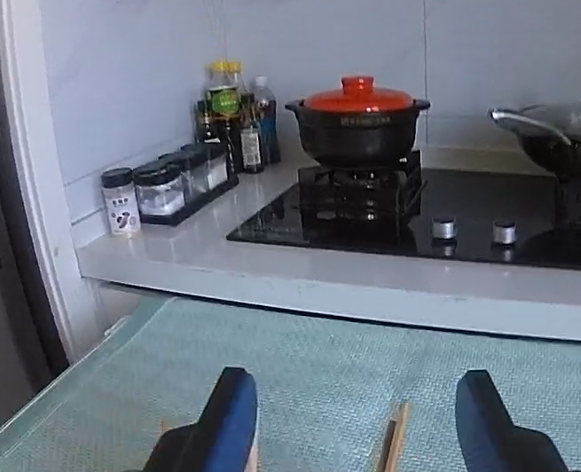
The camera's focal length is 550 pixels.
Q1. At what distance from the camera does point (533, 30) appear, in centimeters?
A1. Around 97.9cm.

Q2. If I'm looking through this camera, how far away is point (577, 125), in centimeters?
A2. The camera is 69.6cm from point (577, 125).

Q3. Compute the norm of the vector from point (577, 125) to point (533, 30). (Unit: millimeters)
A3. They're about 394mm apart.

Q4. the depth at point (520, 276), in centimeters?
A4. That's 65.9cm.

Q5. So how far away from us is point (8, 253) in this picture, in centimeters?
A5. It's roughly 86.4cm from the lens.

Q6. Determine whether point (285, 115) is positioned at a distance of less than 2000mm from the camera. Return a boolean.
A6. true

